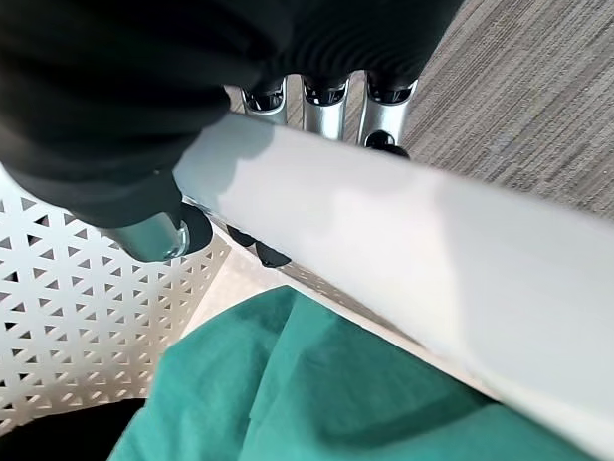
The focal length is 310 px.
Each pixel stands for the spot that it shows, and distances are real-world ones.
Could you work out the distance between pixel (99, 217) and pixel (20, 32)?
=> 0.038 meters
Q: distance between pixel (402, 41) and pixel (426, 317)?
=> 0.061 meters
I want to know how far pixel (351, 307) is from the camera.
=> 0.114 meters
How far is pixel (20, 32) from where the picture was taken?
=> 0.043 meters
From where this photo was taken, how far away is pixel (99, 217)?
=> 0.070 meters
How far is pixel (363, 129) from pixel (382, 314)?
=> 0.084 meters
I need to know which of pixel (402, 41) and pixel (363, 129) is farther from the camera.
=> pixel (363, 129)
